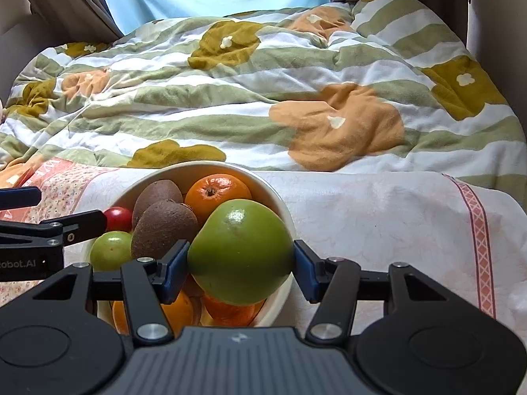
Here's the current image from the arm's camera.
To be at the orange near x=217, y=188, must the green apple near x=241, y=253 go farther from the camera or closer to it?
farther
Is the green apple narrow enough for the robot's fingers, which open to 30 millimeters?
nope
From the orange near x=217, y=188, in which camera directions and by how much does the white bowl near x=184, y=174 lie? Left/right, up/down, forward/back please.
left: 36 millimeters, up: 12 millimeters and forward: 50 millimeters
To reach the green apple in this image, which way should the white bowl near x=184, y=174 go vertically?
down
